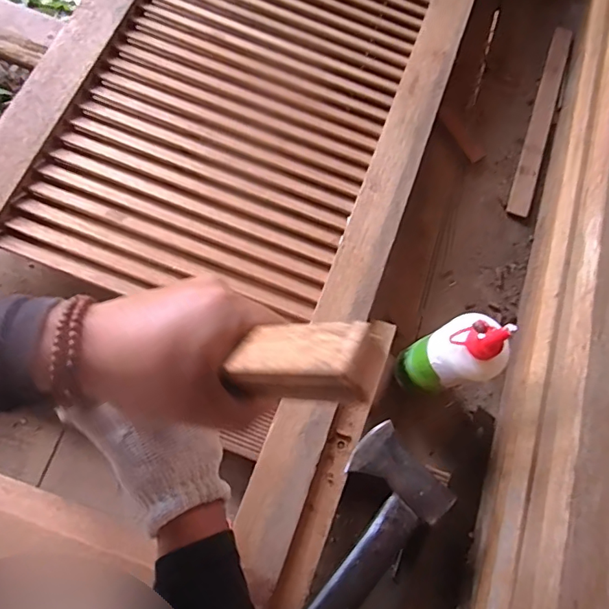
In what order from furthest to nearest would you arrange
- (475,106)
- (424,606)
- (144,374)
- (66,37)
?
1. (475,106)
2. (66,37)
3. (424,606)
4. (144,374)

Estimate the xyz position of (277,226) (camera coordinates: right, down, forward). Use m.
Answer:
(-0.034, -0.099, 0.595)

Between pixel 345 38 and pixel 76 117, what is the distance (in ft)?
1.30

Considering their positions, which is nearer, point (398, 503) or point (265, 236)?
point (398, 503)

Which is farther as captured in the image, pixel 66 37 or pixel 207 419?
pixel 66 37

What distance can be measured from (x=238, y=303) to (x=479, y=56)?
0.75 m

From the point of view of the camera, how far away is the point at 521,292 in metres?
0.68

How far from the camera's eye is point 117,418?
0.33 metres

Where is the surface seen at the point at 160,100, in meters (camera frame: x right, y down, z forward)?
(-0.192, -0.273, 0.632)

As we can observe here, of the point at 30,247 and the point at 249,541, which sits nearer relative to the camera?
the point at 249,541

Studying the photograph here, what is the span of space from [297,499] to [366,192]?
1.228 feet

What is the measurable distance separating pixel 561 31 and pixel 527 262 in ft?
1.50

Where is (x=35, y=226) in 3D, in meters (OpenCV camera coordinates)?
(-0.319, -0.093, 0.558)

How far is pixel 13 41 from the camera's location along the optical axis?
0.72 metres

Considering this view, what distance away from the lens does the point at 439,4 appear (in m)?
0.70

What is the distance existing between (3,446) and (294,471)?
0.34m

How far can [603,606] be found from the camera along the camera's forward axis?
1.313ft

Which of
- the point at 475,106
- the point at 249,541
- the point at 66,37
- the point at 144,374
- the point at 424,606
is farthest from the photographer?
the point at 475,106

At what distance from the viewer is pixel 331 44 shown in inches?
27.18

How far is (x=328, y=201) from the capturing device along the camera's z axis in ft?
1.99

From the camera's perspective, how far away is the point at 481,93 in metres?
0.78

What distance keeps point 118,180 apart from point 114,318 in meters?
0.40

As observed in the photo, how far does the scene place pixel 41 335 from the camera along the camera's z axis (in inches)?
9.38
